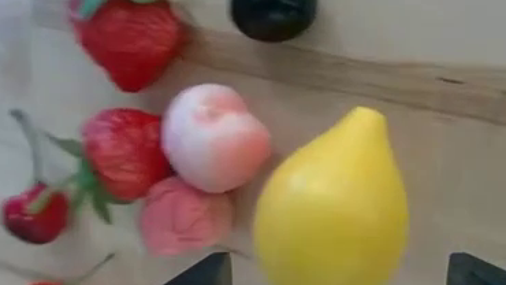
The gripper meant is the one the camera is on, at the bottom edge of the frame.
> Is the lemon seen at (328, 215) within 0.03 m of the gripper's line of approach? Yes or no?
Yes.
